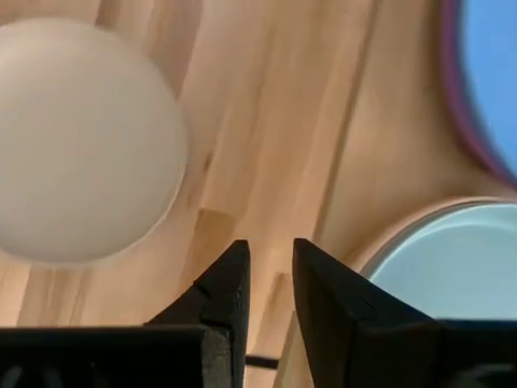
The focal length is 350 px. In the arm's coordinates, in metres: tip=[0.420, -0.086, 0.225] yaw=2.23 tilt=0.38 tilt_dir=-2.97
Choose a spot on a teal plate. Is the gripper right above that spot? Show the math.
Teal plate: pixel (470, 271)
Where the gripper would land: (207, 209)
Error right in the picture ≈ 0.137 m
Error up in the picture ≈ -0.028 m
Picture right, in the arm's axes = (cos(yaw), sin(yaw)) = (cos(2.23), sin(2.23)) = (-0.612, 0.790)
Picture up, in the arm's axes = (-sin(yaw), cos(yaw)) = (-0.790, -0.612)
Move = error right × picture right + error up × picture up = 0.137 × (-0.612, 0.790) + (-0.028) × (-0.790, -0.612) = (-0.062, 0.125) m
Target = tip + move = (0.420, -0.086) + (-0.062, 0.125) = (0.358, 0.039) m
Length of the move = √((-0.062)² + 0.125²) = 0.140 m
Lined up (within 0.02 m)? 0.140 ≥ 0.02, so no
